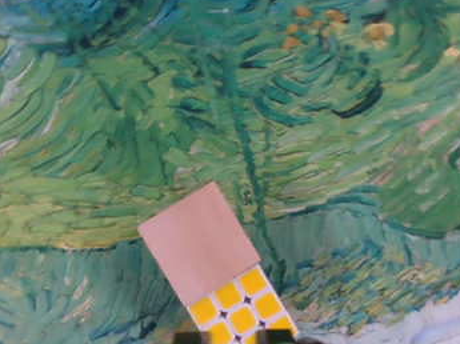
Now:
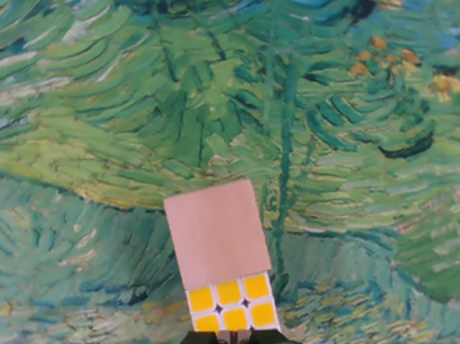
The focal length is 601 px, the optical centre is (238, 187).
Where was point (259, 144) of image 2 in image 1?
[217, 144]
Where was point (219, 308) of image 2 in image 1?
[223, 313]
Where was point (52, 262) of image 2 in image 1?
[55, 320]
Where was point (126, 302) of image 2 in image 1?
[137, 336]
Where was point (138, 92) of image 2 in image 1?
[85, 132]
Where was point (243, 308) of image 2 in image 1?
[246, 306]
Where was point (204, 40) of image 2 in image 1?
[134, 61]
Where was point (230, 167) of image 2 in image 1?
[195, 175]
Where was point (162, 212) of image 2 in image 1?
[142, 239]
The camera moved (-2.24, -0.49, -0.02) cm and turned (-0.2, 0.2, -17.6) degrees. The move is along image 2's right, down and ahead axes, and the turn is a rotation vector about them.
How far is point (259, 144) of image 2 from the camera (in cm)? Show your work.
Match in image 1: (217, 144)
Lens distortion: small
With the camera's turn undone = (217, 144) rotated by (0.2, -0.2, 17.6) degrees = (229, 137)
Shift in x = 229 - 259 = -30 px
Pixels from centre = 229 - 238 = -9 px
Depth = (focal length * move right - pixels from centre * move ahead) / shift = (601 * (-2.24) - (-9) * (-0.02)) / (-30) = (-1346.24 - 0.18) / (-30) = -1346.42 / (-30) = 44.9 cm
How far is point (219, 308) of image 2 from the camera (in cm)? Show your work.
Match in image 1: (223, 313)
Lens distortion: small
With the camera's turn undone = (223, 313) rotated by (0.2, -0.2, 17.6) degrees = (184, 300)
Shift in x = 184 - 219 = -35 px
Pixels from centre = 184 - 238 = -54 px
Depth = (focal length * move right - pixels from centre * move ahead) / shift = (601 * (-2.24) - (-54) * (-0.02)) / (-35) = (-1346.24 - 1.08) / (-35) = -1347.32 / (-35) = 38.5 cm
